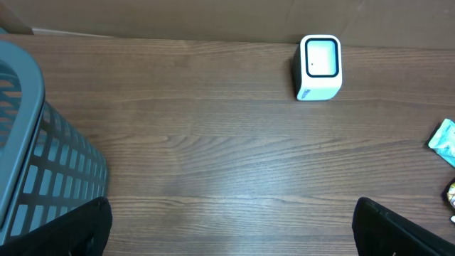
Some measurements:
Seen from the wrist camera, the grey basket at pixel (43, 163) is offset from the fingertips by 19.3 centimetres left.
From the viewpoint of this photo, the grey basket at pixel (43, 163) is 23.7 centimetres away.
